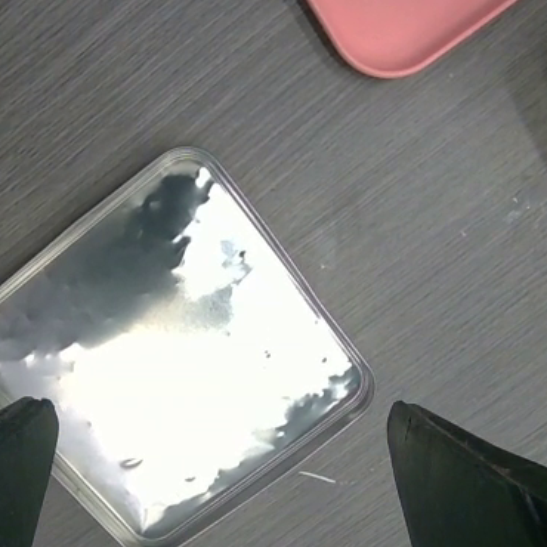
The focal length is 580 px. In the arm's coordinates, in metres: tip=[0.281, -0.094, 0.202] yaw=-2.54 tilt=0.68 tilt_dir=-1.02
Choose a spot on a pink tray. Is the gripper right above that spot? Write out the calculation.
Pink tray: at (391, 27)
Where the gripper would land: (211, 308)
Gap right in the image ~ 0.095 m
Gap up in the image ~ 0.148 m
Image right, in the arm's axes = (cos(yaw), sin(yaw)) = (cos(-2.54), sin(-2.54)) = (-0.824, -0.566)
Image up, in the arm's axes = (-sin(yaw), cos(yaw)) = (0.566, -0.824)
Move = gap right * image right + gap up * image up = 0.095 * (-0.824, -0.566) + 0.148 * (0.566, -0.824) = (0.005, -0.176) m
Target = tip + move = (0.281, -0.094) + (0.005, -0.176) = (0.286, -0.270) m
Distance to move = sqrt(0.005**2 + (-0.176)**2) = 0.176 m
Lined up (within 0.02 m)? 0.176 >= 0.02, so no
